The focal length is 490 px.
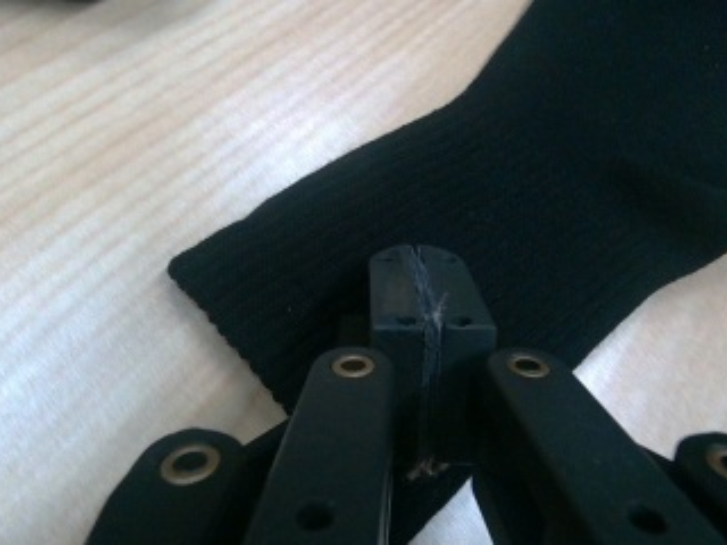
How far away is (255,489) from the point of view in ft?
0.20

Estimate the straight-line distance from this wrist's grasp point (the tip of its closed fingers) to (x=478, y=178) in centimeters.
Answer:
3.5

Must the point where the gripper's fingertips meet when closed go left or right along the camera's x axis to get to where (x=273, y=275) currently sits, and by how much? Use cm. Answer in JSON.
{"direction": "left", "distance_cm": 2.7}

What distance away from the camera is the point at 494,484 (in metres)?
0.07

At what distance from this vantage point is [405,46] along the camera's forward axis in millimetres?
151

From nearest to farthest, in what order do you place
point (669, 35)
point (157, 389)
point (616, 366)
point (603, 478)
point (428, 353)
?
point (603, 478) → point (428, 353) → point (157, 389) → point (616, 366) → point (669, 35)

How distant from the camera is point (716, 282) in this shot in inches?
5.31

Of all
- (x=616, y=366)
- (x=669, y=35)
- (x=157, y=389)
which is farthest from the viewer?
(x=669, y=35)

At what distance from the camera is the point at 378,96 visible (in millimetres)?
141

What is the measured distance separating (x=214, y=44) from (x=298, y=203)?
0.194 feet

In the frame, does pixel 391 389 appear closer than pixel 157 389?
Yes

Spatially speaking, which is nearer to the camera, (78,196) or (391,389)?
(391,389)

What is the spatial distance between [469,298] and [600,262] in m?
0.04

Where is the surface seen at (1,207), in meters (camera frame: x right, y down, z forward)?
(-0.080, -0.014, 0.108)

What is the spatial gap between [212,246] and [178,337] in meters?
0.02

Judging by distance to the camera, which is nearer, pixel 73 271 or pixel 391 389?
pixel 391 389

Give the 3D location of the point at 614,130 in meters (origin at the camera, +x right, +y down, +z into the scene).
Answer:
(0.073, -0.041, 0.142)

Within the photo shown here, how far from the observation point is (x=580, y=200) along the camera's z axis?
120 millimetres

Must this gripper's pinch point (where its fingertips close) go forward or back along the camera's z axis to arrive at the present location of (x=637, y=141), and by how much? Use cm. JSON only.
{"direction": "forward", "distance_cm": 2.8}

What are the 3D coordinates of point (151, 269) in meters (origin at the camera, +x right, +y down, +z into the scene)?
(-0.047, -0.001, 0.108)

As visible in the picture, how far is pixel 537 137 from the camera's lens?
13.1cm

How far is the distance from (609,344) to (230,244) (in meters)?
0.09

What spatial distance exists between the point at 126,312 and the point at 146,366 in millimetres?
13

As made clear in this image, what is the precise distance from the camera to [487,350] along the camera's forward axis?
0.252 feet

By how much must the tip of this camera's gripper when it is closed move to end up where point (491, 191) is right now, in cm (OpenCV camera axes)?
(2.0, -2.6, 0.2)

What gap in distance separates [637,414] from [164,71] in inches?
5.79

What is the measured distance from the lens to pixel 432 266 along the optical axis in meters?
0.09
